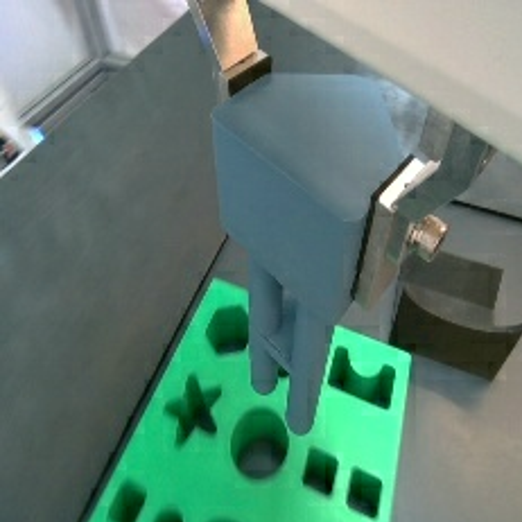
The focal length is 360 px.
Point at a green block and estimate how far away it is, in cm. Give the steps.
Position in the image: (154, 462)
Endpoints: (142, 417), (390, 514)
Size in pixels = √((390 − 142)² + (514 − 417)²) = 266 px
Actual size ≈ 23.1 cm
Distance = focal length × actual size ÷ size in pixels = 360 × 23.1 ÷ 266 = 31.3 cm
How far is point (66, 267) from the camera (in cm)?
35.1
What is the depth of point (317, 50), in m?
0.58
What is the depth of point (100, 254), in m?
0.38
